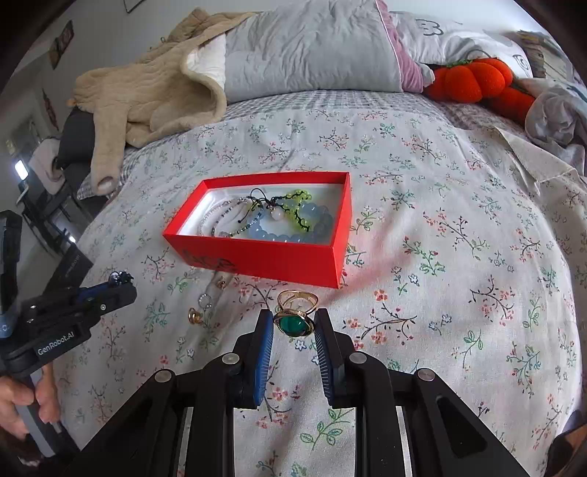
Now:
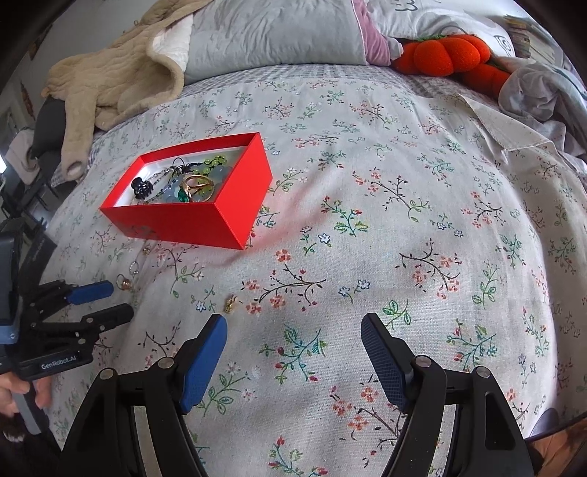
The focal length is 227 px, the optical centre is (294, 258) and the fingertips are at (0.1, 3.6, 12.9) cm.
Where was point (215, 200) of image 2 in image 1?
[332, 244]
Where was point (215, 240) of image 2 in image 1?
[307, 278]
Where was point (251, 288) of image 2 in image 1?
[353, 326]
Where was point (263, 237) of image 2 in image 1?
[356, 277]
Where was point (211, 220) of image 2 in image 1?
[316, 261]
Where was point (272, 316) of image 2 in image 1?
[375, 351]
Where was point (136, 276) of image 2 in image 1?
[209, 310]
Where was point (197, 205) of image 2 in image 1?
[307, 247]
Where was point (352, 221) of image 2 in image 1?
[432, 262]
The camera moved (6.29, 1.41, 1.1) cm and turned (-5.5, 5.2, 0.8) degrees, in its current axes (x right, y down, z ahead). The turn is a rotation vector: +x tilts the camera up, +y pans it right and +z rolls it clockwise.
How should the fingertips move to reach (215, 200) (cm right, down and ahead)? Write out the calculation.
Match in image 1: (332, 244)
Lens distortion: small
Corrected for the turn = (332, 244) rotated by (5.5, -5.2, -0.8) degrees = (311, 222)
Shift in x = 311 − 215 = 96 px
Pixels from centre = 311 − 294 = 17 px
Depth = (focal length × move right − pixels from centre × move ahead) / shift = (227 × 6.29 − 17 × 1.1) / 96 = (1427.83 − 18.7) / 96 = 1409.13 / 96 = 14.7 cm
Right of the camera ≈ -5.5 cm
Down from the camera ≈ -4.0 cm
From the fingertips = (right, down, depth) − fingertips = (-5.5, -4.0, 14.7) − (0.1, 3.6, 12.9) = (-5.6, -7.6, 1.8) cm
Is that point where the fingertips would close? no
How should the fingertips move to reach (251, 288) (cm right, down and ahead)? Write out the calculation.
Match in image 1: (353, 326)
Lens distortion: small
Corrected for the turn = (353, 326) rotated by (5.5, -5.2, -0.8) degrees = (331, 301)
Shift in x = 331 − 251 = 80 px
Pixels from centre = 331 − 294 = 37 px
Depth = (focal length × move right − pixels from centre × move ahead) / shift = (227 × 6.29 − 37 × 1.1) / 80 = (1427.83 − 40.7) / 80 = 1387.13 / 80 = 17.3 cm
Right of the camera = (x − centre x) × depth / focal length = (251 − 294) × 17.3 / 227 = -3.3 cm
Down from the camera = (y − centre y) × depth / focal length = (288 − 258) × 17.3 / 227 = 2.3 cm
From the fingertips = (right, down, depth) − fingertips = (-3.3, 2.3, 17.3) − (0.1, 3.6, 12.9) = (-3.4, -1.3, 4.4) cm
Is that point where the fingertips would close? no
